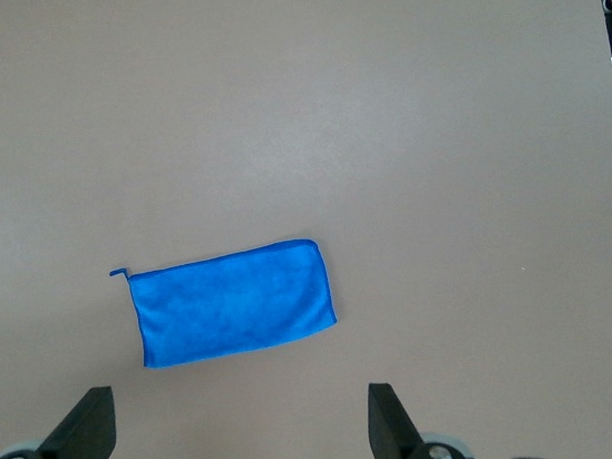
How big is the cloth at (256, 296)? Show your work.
Real size ≈ 29.1 cm
Edge pixels: (138, 318), (328, 283)
Size in pixels = sqrt((328 - 138)^2 + (318 - 283)^2) = 193 px
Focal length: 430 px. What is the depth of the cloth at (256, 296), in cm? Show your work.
Distance from the camera = focal length * real size / size in pixels = 430 * 29.1 / 193 = 64.8 cm
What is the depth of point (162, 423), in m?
0.67
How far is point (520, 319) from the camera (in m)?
0.66
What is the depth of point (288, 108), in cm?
62.9
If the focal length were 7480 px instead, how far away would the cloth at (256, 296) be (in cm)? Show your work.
Distance from the camera = focal length * real size / size in pixels = 7480 * 29.1 / 193 = 1127.8 cm
